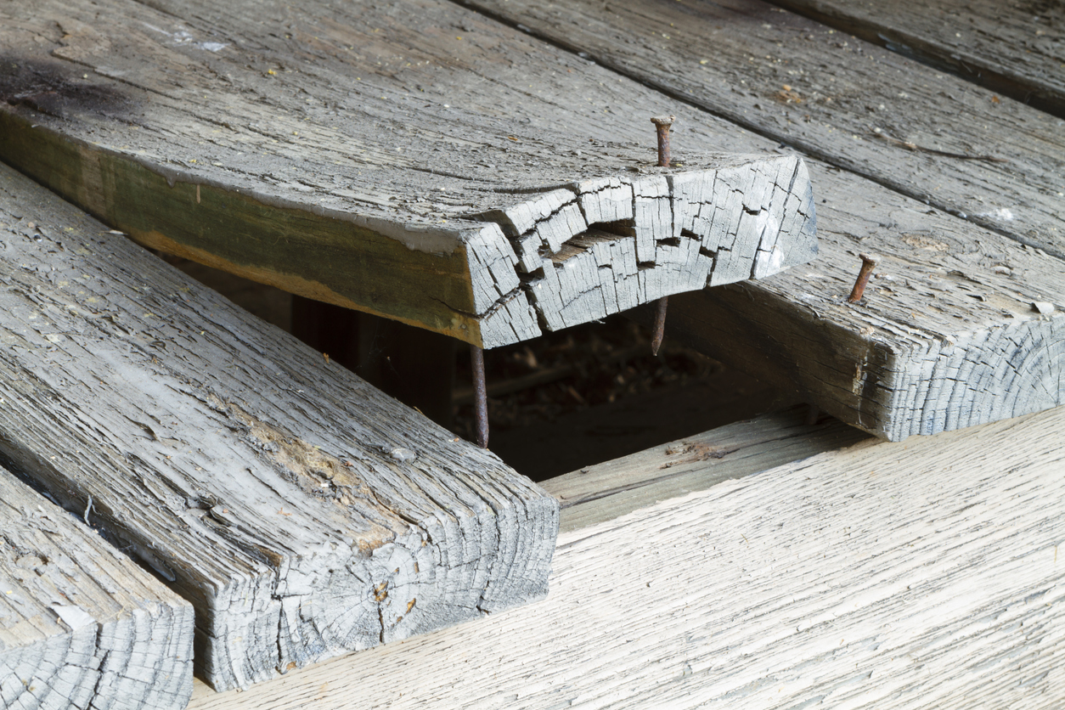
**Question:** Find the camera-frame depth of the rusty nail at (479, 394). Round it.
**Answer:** ~0.58 meters

